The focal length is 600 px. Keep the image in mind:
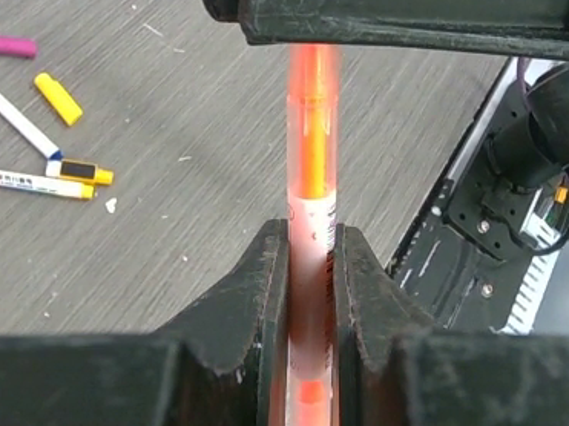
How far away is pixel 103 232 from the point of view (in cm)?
41.8

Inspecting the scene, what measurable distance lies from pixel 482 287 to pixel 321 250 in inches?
16.41

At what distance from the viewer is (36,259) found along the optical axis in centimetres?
39.8

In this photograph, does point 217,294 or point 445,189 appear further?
point 445,189

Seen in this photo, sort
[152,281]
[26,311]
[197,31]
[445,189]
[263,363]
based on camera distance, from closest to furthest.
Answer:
[263,363] < [26,311] < [152,281] < [197,31] < [445,189]

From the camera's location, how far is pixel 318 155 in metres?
0.116

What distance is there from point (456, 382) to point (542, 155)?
508mm

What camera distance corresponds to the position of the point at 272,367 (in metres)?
0.096

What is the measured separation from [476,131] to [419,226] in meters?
0.121

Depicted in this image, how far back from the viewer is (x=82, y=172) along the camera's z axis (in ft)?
1.360

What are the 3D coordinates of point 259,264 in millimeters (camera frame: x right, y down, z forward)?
(-4, 9, 114)

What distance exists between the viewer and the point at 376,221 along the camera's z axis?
49.6 cm

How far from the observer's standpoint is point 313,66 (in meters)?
0.109

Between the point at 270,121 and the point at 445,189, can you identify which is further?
the point at 445,189

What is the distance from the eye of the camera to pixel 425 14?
10.3 centimetres

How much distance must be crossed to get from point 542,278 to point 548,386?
1.799 ft

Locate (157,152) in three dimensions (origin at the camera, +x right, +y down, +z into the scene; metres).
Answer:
(-0.094, -0.045, 0.450)

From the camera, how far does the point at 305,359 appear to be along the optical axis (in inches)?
5.45

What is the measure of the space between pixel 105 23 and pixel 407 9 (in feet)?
1.372

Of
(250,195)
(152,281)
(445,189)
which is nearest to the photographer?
(152,281)

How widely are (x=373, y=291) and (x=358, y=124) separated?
435 millimetres

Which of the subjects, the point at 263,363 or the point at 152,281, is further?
the point at 152,281

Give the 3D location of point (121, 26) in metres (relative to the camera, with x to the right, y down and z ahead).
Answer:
(-0.129, -0.148, 0.473)
